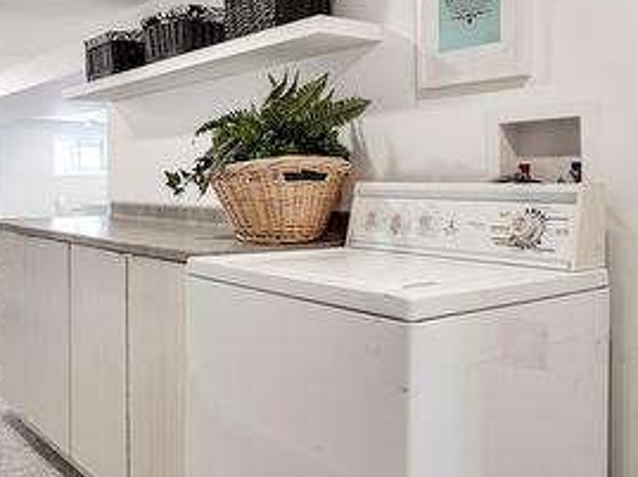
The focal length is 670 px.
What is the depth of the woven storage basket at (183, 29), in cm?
267.8
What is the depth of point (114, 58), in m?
3.086
